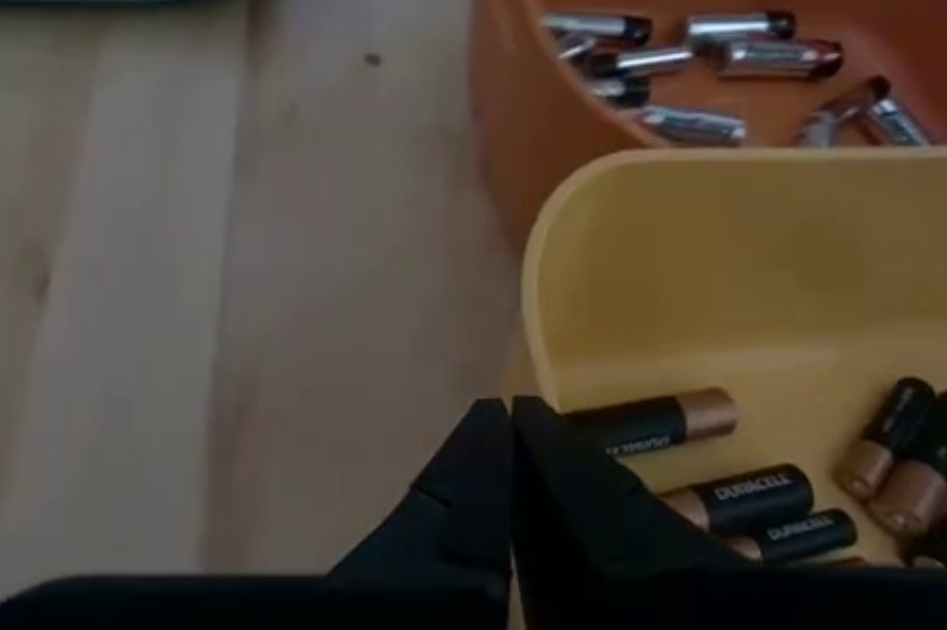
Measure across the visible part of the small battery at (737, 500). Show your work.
Actual size: about 1.3 cm
Edges: (732, 477), (745, 529)
Apparent size = sqrt((745 - 732)^2 + (529 - 477)^2) = 54 px
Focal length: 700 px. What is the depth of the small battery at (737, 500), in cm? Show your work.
Distance = focal length * actual size / apparent size = 700 * 1.3 / 54 = 16.9 cm
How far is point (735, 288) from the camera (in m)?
0.176
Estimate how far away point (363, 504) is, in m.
0.174
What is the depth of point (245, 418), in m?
0.180
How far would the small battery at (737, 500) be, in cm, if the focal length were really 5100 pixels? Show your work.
Distance = focal length * actual size / apparent size = 5100 * 1.3 / 54 = 122.8 cm
